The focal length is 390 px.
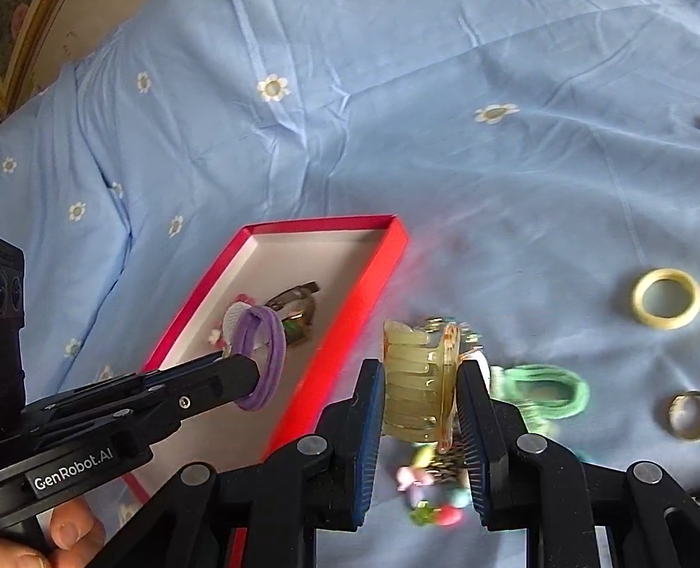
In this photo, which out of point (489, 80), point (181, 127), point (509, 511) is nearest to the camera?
point (509, 511)

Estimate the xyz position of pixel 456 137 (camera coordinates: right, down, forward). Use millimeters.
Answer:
(101, -144, 352)

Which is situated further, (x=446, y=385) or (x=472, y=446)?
(x=446, y=385)

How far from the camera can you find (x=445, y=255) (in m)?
0.269

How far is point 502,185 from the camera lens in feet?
0.855

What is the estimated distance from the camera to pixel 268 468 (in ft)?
0.249

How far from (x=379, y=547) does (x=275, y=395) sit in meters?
0.140

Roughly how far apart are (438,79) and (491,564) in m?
0.467

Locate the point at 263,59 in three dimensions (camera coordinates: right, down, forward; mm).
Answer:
(-141, -327, 500)

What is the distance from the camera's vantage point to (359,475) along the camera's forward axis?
7.6cm

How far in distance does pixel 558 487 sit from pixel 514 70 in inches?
16.47

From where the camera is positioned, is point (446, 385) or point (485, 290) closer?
point (446, 385)

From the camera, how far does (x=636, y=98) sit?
0.247 metres

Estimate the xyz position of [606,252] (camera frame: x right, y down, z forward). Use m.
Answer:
(0.145, -0.017, 0.187)

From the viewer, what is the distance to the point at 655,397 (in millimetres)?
128

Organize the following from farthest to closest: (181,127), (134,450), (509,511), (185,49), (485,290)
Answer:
(181,127), (185,49), (485,290), (134,450), (509,511)

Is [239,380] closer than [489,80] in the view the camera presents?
Yes

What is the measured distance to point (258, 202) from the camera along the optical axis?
0.551 metres

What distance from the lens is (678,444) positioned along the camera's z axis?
0.356 ft

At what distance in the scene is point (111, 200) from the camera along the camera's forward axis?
0.790 metres

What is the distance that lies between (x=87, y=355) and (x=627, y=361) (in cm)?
79.0

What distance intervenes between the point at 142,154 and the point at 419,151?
2.040 ft

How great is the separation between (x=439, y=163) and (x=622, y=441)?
0.909ft
